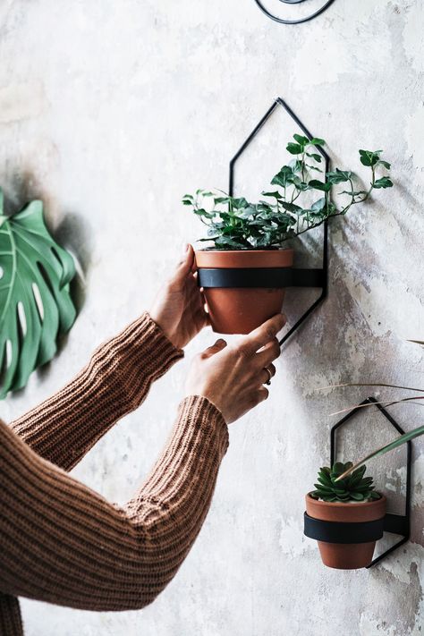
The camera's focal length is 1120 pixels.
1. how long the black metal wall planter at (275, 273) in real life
30 centimeters, roughly.
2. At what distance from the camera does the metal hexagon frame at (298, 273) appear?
142 centimeters from the camera.
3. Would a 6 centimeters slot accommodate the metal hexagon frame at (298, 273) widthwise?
nope
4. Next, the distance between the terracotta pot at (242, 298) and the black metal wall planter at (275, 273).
It comes to 5 centimeters.
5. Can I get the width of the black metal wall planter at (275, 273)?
My estimate is 16 centimeters.
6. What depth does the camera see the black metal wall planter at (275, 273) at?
The black metal wall planter at (275, 273) sits about 135 centimeters away.
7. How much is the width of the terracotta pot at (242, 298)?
Around 12 centimeters across.
